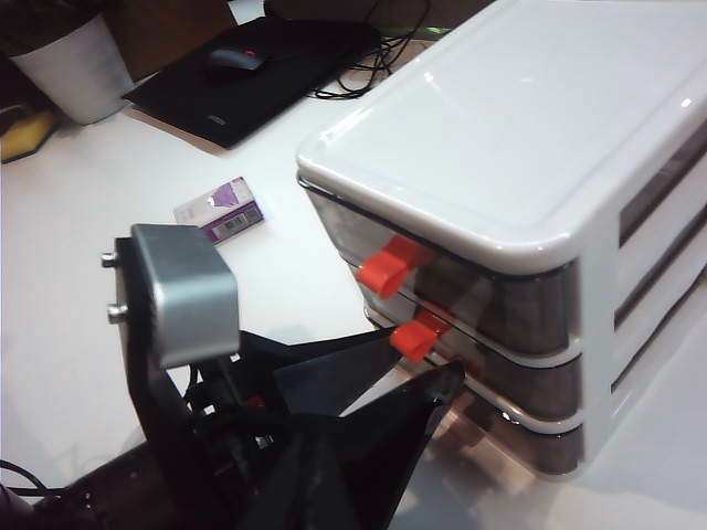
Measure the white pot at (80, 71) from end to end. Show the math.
Real size ≈ 13.5 cm
Edge pixels: (45, 93), (121, 56)
Size in the image = √((121 - 45)² + (93 - 56)²) = 85 px
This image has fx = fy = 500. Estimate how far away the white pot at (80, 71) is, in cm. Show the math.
Distance from the camera = focal length × real size / size in the image = 500 × 13.5 / 85 = 79.4 cm
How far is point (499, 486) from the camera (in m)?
0.252
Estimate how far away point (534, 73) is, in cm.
20.8
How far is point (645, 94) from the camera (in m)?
0.174
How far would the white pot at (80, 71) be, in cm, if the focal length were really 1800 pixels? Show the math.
Distance from the camera = focal length × real size / size in the image = 1800 × 13.5 / 85 = 285.9 cm
